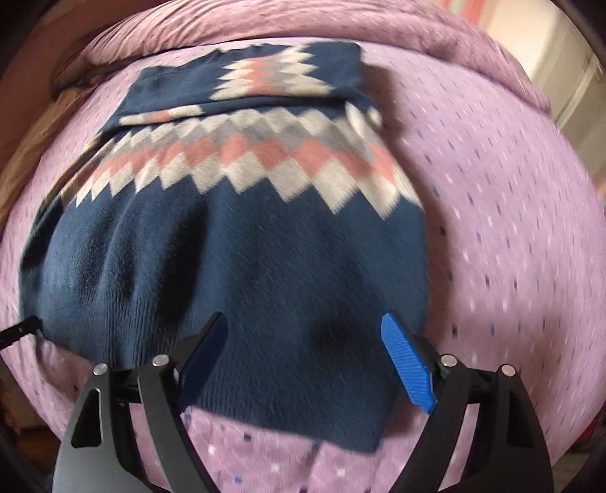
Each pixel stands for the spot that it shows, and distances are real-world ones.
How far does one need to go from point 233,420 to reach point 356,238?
0.173 meters

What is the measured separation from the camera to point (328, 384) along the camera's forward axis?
138mm

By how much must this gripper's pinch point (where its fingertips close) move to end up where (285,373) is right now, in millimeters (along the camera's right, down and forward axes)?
(-13, 47, 12)

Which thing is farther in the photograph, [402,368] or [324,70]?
[324,70]

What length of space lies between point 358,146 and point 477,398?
0.239 meters

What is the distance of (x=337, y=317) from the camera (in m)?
0.158

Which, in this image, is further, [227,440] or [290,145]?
[290,145]

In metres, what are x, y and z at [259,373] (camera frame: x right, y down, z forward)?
(-0.029, 0.084, 0.141)

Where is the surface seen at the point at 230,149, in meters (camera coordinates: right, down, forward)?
(-0.077, -0.106, 0.226)

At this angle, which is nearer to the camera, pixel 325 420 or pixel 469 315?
pixel 325 420

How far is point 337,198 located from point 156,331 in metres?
0.188

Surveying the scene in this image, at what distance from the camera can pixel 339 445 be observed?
0.392ft

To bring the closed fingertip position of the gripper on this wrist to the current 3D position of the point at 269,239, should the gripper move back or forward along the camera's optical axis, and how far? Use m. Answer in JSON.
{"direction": "forward", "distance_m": 0.055}

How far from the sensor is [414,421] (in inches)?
5.15

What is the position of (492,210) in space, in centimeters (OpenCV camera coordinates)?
(23.6, -4.8, 21.5)

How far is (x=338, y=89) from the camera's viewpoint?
0.235m

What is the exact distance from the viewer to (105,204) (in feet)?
0.653

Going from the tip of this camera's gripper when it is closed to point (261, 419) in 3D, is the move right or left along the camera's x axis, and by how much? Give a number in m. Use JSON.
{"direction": "left", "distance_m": 0.029}

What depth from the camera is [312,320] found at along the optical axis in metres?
0.156

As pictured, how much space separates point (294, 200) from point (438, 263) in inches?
5.64

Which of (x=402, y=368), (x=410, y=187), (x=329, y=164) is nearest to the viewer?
(x=402, y=368)

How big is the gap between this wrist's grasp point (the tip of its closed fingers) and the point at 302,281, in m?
0.042

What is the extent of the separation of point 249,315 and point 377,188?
0.515 ft

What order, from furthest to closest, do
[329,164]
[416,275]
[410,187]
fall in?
[329,164]
[410,187]
[416,275]

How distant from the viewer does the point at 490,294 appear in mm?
174

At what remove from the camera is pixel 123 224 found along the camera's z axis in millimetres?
183

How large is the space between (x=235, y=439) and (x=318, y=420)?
67 mm
